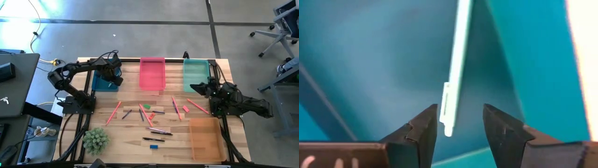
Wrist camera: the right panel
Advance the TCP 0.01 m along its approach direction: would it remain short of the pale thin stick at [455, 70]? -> yes
